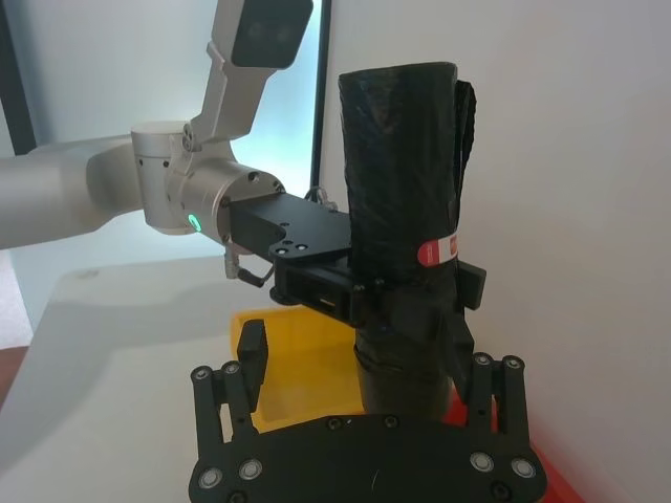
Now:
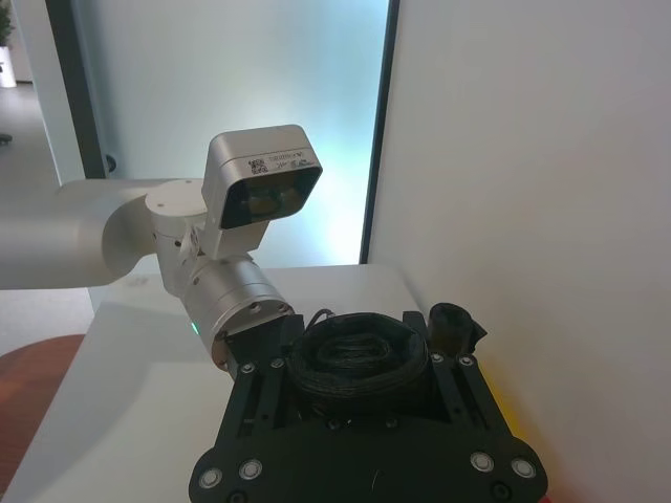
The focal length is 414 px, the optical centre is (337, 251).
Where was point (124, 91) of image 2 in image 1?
[59, 86]
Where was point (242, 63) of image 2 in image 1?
[183, 59]
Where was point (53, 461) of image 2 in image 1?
[23, 437]
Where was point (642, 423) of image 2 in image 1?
[558, 317]
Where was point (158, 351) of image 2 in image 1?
[120, 332]
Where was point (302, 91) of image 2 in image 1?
hidden
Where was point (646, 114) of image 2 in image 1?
[540, 74]
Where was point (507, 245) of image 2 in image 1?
hidden
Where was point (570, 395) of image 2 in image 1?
[504, 314]
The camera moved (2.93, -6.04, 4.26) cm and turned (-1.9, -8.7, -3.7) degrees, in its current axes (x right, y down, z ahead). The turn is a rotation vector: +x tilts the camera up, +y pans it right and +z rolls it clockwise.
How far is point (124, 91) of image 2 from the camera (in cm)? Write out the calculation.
In image 1: (59, 86)
Lens distortion: small
Without the rotation = (59, 86) rotated by (1.9, 8.7, 3.7) degrees = (150, 70)
Disparity in x = 150 - 124 = 26 px
Pixels from centre = 150 - 337 = -187 px
Depth = (focal length * move right - pixels from centre * move ahead) / disparity = (414 * 2.93 - (-187) * 4.26) / 26 = (1213.02 - (-796.62)) / 26 = 2009.64 / 26 = 77.3 cm
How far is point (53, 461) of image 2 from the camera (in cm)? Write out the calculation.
In image 1: (23, 437)
Lens distortion: small
Without the rotation = (23, 437) rotated by (1.9, 8.7, 3.7) degrees = (106, 388)
Disparity in y = 388 - 461 = -73 px
Pixels from centre = 388 - 251 = 137 px
Depth = (focal length * move down - pixels from centre * move ahead) / disparity = (414 * (-6.04) - 137 * 4.26) / (-73) = (-2500.56 - 583.62) / (-73) = -3084.18 / (-73) = 42.2 cm
